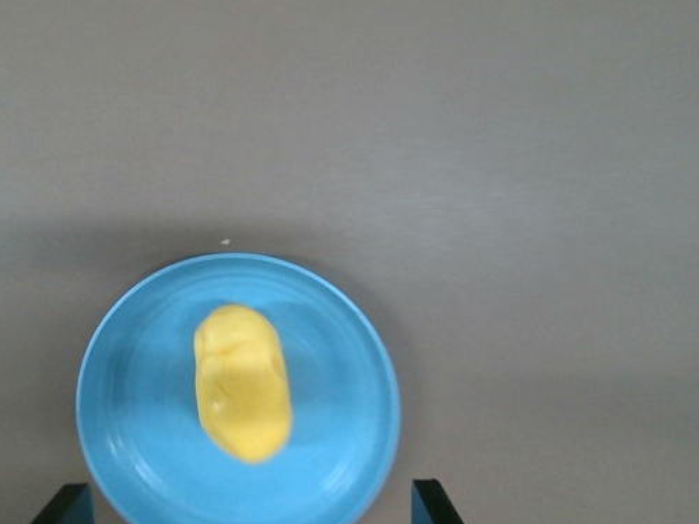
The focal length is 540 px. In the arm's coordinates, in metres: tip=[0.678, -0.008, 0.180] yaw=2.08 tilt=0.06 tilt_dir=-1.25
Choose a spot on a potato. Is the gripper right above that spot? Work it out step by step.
Potato: at (242, 383)
Where the gripper would land: (282, 369)
Offset right in the image ≈ -0.022 m
Offset up in the image ≈ -0.005 m
Image right, in the arm's axes = (cos(yaw), sin(yaw)) = (cos(2.08), sin(2.08)) = (-0.487, 0.873)
Image up, in the arm's axes = (-sin(yaw), cos(yaw)) = (-0.873, -0.487)
Move = offset right × image right + offset up × image up = -0.022 × (-0.487, 0.873) + (-0.005) × (-0.873, -0.487) = (0.015, -0.017) m
Target = tip + move = (0.678, -0.008) + (0.015, -0.017) = (0.693, -0.025) m
Length of the move = √(0.015² + (-0.017)²) = 0.023 m
Lined up (within 0.02 m)? 0.023 ≥ 0.02, so no
